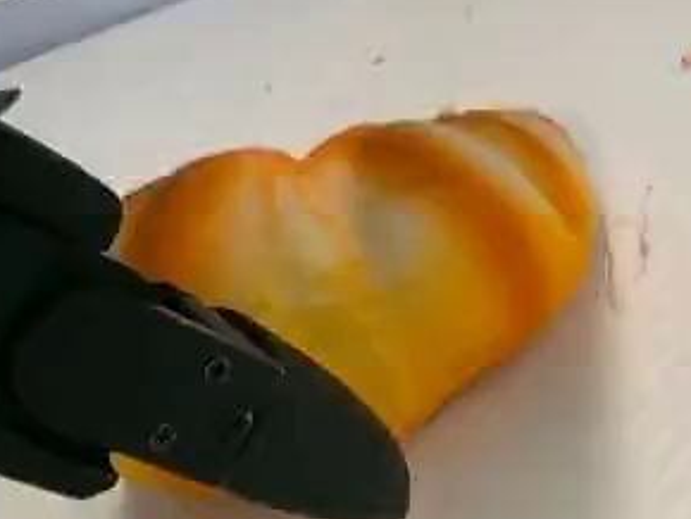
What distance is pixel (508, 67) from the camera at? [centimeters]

27.5 centimeters

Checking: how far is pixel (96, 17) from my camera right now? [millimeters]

536 millimeters

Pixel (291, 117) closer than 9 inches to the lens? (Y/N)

N

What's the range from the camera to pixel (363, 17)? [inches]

14.5 inches

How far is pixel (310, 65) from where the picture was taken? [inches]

13.6 inches

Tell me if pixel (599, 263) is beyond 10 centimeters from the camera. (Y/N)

Y

